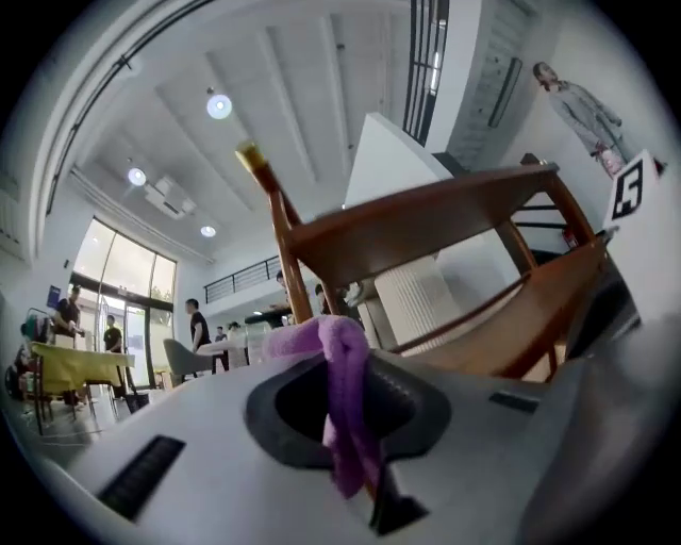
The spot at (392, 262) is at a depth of 340 mm.
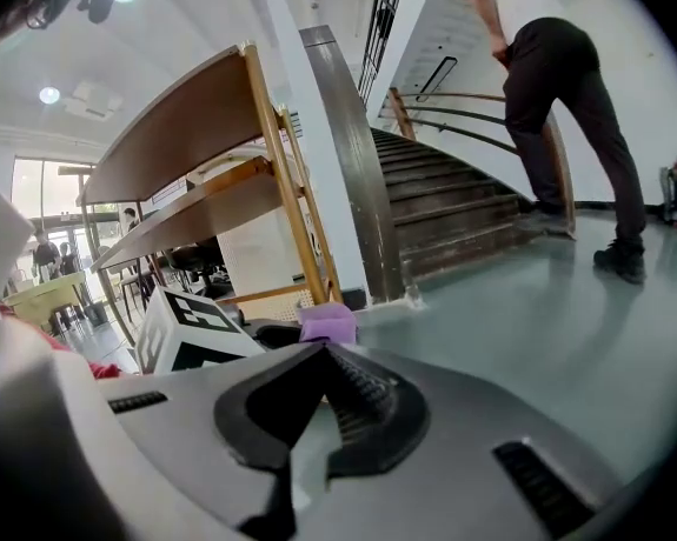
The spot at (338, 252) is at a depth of 640 mm.
